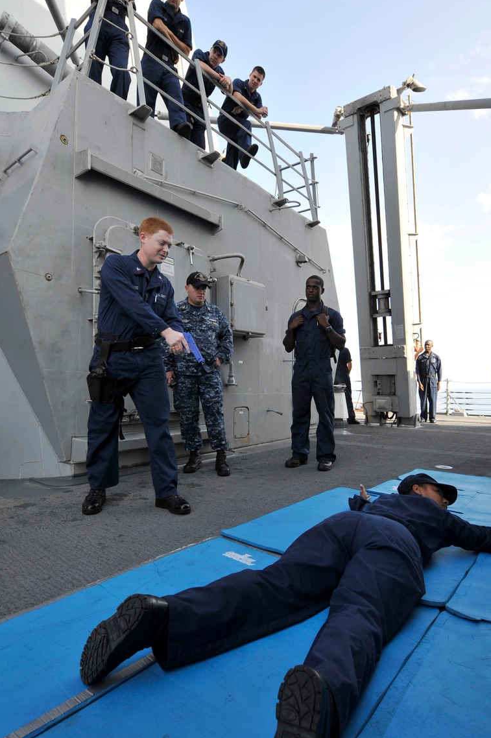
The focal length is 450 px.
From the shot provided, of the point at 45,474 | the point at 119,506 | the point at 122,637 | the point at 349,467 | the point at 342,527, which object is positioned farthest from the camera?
the point at 349,467

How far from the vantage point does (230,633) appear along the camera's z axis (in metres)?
1.25

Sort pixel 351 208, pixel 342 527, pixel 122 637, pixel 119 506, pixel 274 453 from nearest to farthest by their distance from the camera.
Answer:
pixel 122 637 → pixel 342 527 → pixel 119 506 → pixel 274 453 → pixel 351 208

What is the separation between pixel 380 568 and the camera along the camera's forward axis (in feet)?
4.30

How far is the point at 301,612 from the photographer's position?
1400 millimetres

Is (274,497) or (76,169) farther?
(76,169)

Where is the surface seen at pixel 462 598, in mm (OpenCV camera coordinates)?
(763, 808, 1496)

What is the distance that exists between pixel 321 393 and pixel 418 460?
3.90 ft

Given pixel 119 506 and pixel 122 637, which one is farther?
pixel 119 506

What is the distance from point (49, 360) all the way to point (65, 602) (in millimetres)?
2092

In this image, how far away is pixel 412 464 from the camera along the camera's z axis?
4.08 metres

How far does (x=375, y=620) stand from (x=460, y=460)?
3.58 m

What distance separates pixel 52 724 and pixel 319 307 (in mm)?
3709

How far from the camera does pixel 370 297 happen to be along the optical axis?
7.44m

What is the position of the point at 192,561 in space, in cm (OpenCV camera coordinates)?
(-22, 83, 190)

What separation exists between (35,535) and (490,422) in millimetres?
9554

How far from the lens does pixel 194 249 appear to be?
462cm

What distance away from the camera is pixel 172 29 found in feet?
17.1

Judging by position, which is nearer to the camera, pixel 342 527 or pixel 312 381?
pixel 342 527

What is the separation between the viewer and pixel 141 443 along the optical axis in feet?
12.7

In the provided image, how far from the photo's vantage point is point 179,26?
205 inches

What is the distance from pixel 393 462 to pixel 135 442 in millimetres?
2359

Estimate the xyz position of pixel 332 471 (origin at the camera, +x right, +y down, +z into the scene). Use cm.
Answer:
(76, 90, 382)
